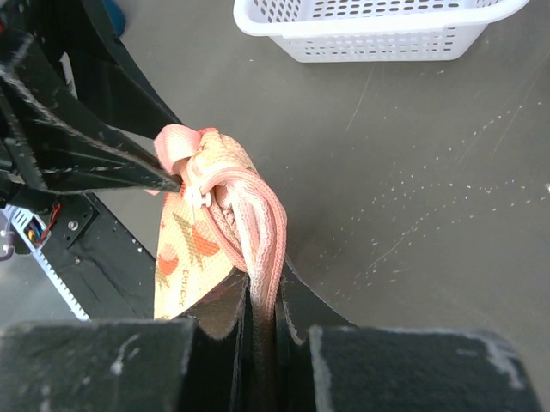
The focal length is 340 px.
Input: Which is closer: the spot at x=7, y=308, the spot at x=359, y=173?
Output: the spot at x=359, y=173
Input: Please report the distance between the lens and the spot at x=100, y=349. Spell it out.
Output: three centimetres
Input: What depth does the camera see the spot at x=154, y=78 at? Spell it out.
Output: fifty-one centimetres
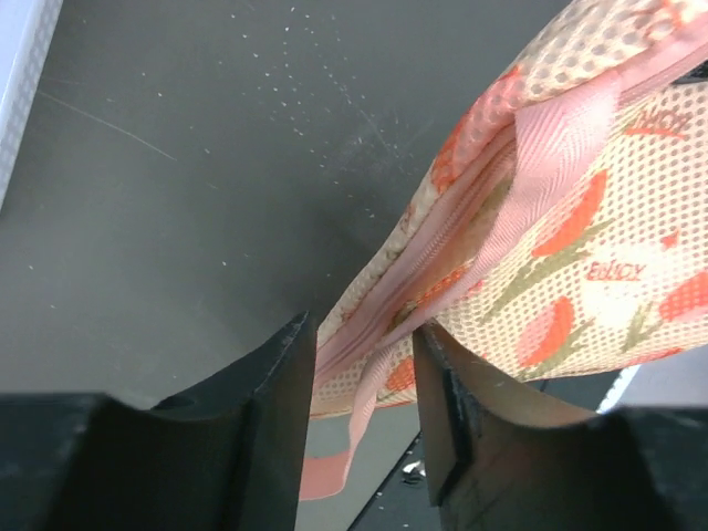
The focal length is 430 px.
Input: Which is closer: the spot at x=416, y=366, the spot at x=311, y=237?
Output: the spot at x=416, y=366
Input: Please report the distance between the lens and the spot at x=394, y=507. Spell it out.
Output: thirty-two centimetres
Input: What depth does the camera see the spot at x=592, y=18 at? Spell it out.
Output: eight centimetres
